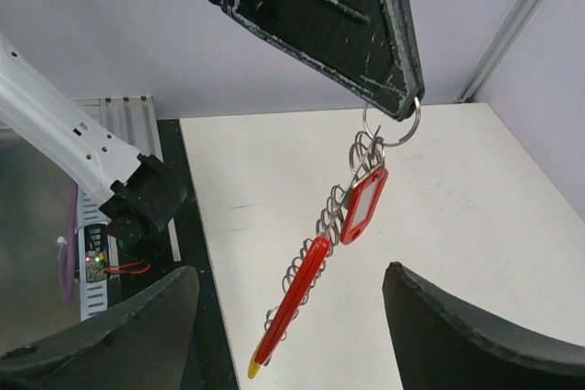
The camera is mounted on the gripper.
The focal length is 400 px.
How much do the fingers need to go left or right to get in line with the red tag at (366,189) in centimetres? 3.3 cm to the right
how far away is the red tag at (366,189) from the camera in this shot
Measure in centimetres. 17.3 cm
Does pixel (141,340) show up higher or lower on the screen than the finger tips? lower
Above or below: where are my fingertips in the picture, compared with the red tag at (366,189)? below
